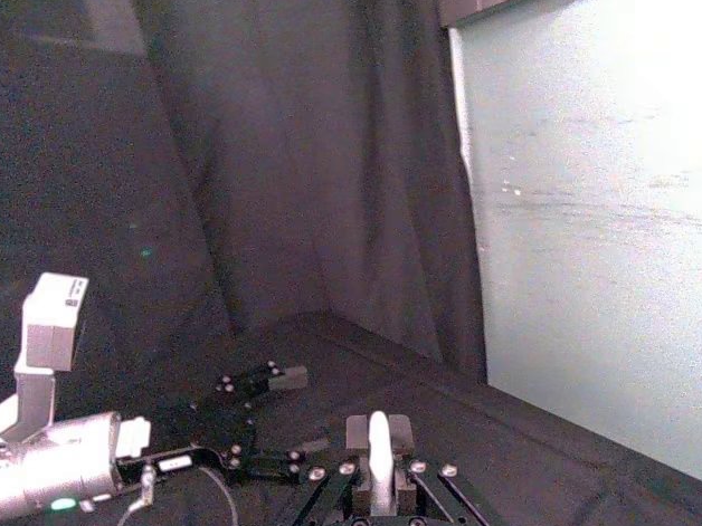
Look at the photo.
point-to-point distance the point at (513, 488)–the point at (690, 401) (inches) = 17.1
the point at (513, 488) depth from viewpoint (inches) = 15.2
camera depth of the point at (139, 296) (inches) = 28.2
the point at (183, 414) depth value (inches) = 13.7
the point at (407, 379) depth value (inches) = 22.8
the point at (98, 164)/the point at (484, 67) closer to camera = point at (98, 164)
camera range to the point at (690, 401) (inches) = 25.2
